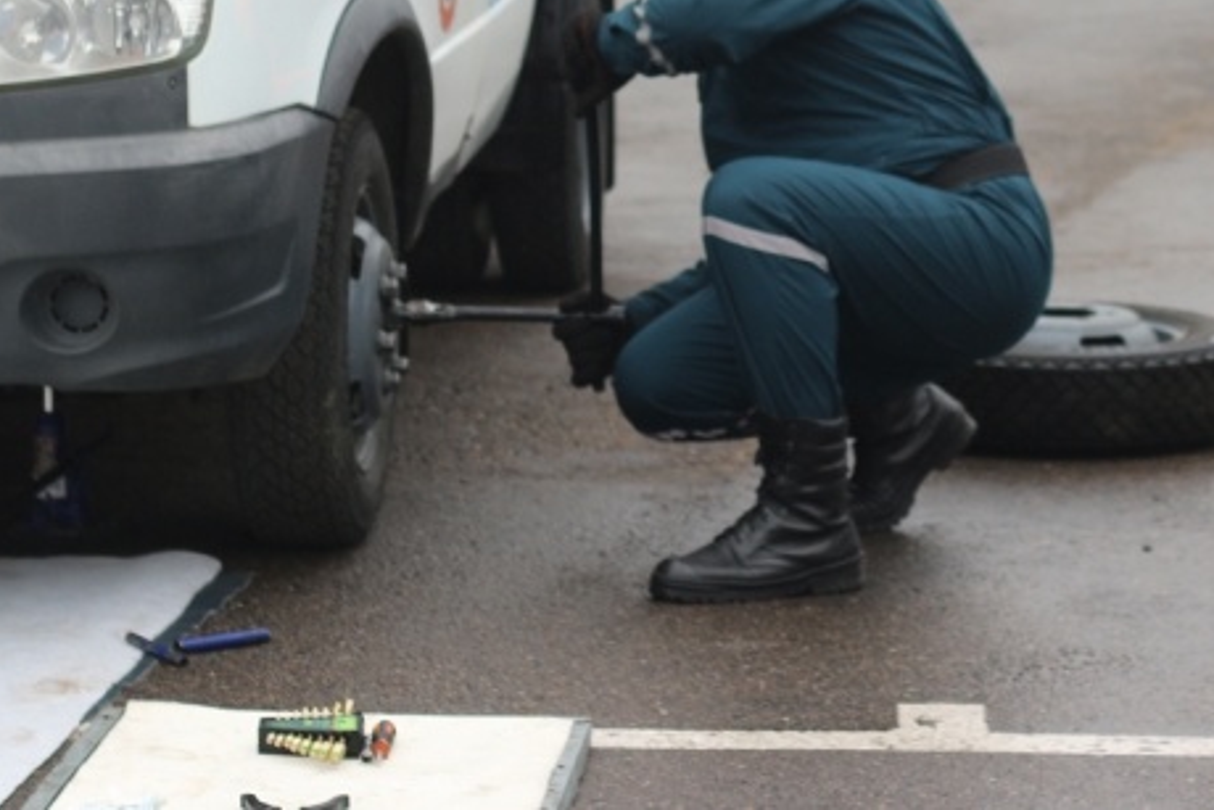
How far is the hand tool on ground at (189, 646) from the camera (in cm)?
1102.3
